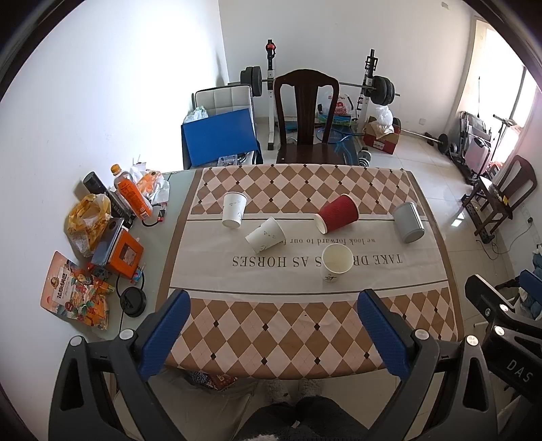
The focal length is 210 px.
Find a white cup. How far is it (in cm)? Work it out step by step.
Location: (337, 257)
Endpoints: (337, 243), (337, 278)
Apparent span = 278 - 243 = 35 px
Physical span ≈ 8.0 cm
Depth = focal length * physical span / apparent span = 210 * 8.0 / 35 = 48.0 cm
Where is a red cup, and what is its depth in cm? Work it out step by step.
Location: (339, 213)
Endpoints: (331, 202), (341, 227)
Apparent span = sqrt((341 - 331)^2 + (227 - 202)^2) = 27 px
Physical span ≈ 7.3 cm
Depth = focal length * physical span / apparent span = 210 * 7.3 / 27 = 56.8 cm
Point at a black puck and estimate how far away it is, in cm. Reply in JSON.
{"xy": [132, 299], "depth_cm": 46.9}
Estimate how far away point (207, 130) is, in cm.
115.0
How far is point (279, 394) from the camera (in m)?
0.829
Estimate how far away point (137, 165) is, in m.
0.674
